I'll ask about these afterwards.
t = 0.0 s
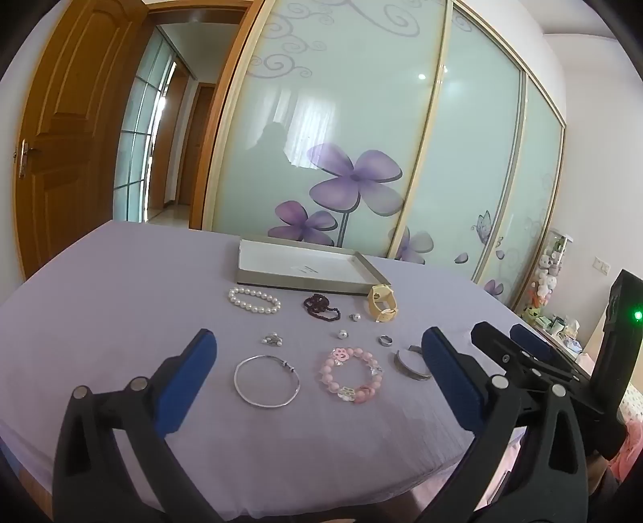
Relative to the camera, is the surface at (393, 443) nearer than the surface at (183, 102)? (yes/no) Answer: yes
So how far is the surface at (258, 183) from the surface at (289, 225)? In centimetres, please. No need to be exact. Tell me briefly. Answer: Straight line: 21 cm.
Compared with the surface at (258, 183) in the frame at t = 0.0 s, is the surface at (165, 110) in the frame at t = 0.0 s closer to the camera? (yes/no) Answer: no
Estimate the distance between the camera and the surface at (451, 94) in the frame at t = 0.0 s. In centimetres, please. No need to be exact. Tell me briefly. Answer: It's roughly 90 cm from the lens.
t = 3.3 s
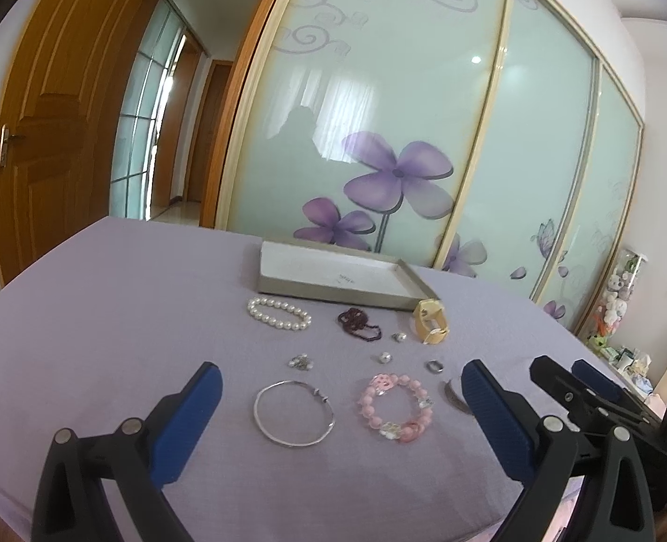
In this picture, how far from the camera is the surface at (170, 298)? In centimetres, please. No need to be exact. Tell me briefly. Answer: 32 cm from the camera.
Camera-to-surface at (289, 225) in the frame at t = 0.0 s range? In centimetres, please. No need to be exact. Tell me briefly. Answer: Its depth is about 98 cm.
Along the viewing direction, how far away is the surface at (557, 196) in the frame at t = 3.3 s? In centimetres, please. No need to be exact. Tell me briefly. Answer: 114 cm from the camera.
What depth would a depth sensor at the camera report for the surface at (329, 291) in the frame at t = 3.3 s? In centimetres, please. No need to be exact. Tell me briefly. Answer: It's roughly 41 cm from the lens.
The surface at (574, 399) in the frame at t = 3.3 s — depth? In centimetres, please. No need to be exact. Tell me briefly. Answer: About 10 cm from the camera.
